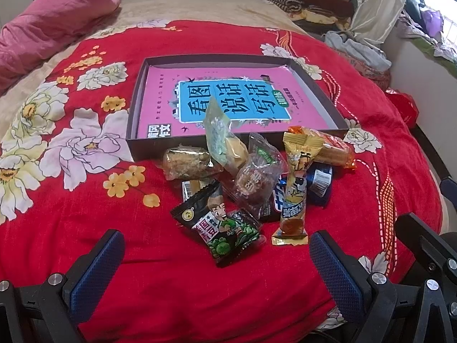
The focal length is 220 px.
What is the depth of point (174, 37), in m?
0.51
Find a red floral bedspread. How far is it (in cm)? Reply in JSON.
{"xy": [61, 180], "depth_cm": 22.4}
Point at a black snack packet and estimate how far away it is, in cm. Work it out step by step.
Position in the image: (226, 235)
Edges: (193, 195), (243, 250)
Apparent size = √((243 - 193)² + (250 - 195)²) = 74 px
Physical size ≈ 6.8 cm
Depth = focal length × physical size / apparent size = 220 × 6.8 / 74 = 20.2 cm
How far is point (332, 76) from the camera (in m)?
0.44
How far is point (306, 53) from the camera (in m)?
0.53
